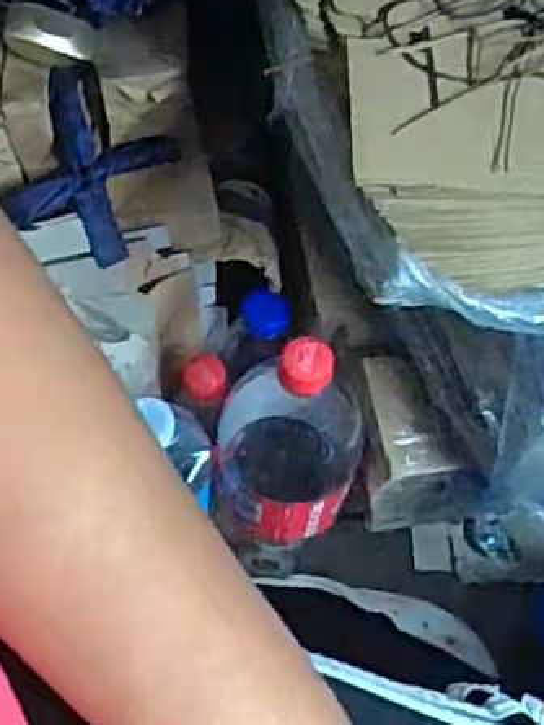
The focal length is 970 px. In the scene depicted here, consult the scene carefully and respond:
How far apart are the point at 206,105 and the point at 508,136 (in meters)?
0.287

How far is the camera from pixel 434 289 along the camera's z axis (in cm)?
41.5

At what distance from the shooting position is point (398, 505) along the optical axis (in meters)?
0.663

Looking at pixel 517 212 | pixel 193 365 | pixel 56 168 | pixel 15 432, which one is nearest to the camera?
pixel 15 432

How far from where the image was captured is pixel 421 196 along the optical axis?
1.319 feet

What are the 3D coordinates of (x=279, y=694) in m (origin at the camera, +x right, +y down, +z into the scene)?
(0.002, 0.086, 0.260)

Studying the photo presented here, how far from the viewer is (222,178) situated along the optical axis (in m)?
0.679

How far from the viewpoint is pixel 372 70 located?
428 mm

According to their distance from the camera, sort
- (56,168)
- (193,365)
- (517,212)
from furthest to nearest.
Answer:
(193,365) > (56,168) > (517,212)

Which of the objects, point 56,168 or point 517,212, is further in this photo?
point 56,168

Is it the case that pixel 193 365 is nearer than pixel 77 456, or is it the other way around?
pixel 77 456

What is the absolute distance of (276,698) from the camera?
25.9 cm

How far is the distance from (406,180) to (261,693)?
223 mm

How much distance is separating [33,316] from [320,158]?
0.661 feet

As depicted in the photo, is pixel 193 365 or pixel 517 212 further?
pixel 193 365

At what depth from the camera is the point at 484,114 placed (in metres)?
0.415

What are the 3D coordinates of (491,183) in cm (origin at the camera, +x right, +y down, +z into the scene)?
(9.1, -7.5, 40.3)

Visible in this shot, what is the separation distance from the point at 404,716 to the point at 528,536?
0.457 meters

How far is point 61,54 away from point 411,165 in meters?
0.246

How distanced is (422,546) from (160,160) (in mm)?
390

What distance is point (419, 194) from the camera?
1.318 ft

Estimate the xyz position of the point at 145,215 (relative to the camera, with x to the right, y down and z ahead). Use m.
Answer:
(-0.083, -0.097, 0.632)

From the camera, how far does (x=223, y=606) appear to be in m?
0.261
